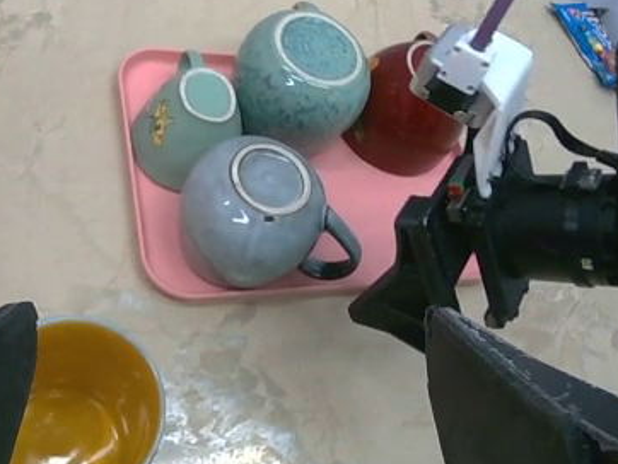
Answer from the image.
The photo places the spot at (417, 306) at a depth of thirty-eight centimetres.
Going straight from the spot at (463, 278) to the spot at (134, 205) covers twenty-seven centimetres.
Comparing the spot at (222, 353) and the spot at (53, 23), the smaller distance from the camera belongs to the spot at (222, 353).
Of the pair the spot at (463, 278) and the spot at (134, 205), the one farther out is the spot at (463, 278).
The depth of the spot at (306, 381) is forty-six centimetres.
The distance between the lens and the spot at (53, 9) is fifty-three centimetres.
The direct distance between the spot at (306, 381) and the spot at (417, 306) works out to twelve centimetres.
